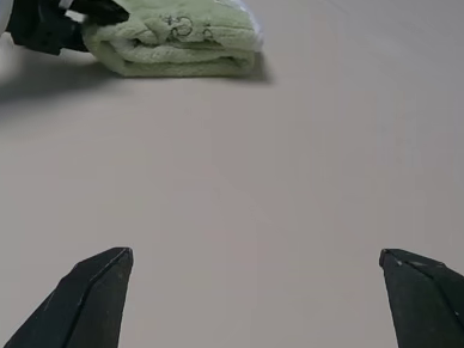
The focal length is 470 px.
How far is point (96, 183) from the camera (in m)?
0.324
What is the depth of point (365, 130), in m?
0.408
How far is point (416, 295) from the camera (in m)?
0.104
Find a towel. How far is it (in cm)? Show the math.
Location: (185, 28)
Edge pixels: (84, 25), (258, 25)
Size in the image = 258 - 84 = 174 px
True size ~ 16.3 cm
Distance = focal length * true size / size in the image = 470 * 16.3 / 174 = 44.0 cm
